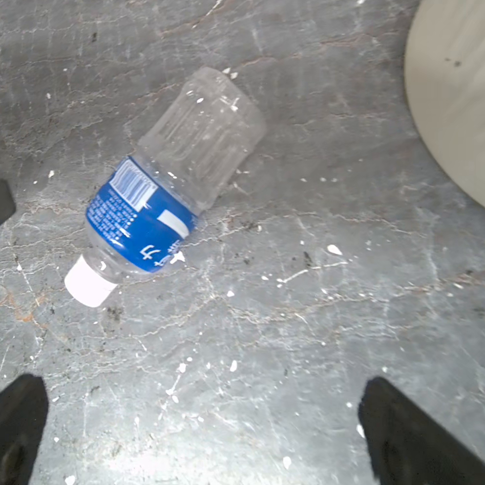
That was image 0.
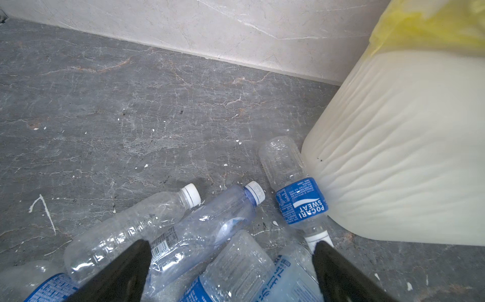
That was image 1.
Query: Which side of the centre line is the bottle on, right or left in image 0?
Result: left
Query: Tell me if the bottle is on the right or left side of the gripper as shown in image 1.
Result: left
